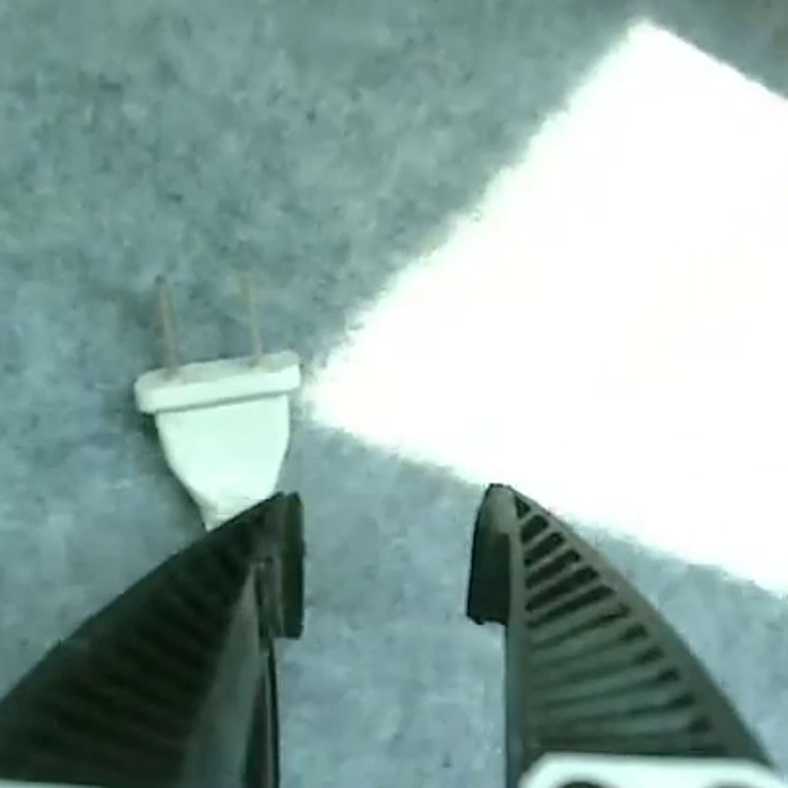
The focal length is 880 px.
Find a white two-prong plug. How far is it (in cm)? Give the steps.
Location: (223, 411)
Edges: (156, 419), (287, 352)
Apparent size = √((287 - 156)² + (419 - 352)²) = 147 px
Actual size ≈ 2.2 cm
Depth = focal length · actual size / apparent size = 880 · 2.2 / 147 = 13.2 cm
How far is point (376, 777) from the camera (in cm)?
15.5
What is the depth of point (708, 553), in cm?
17.7
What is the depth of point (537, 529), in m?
0.118
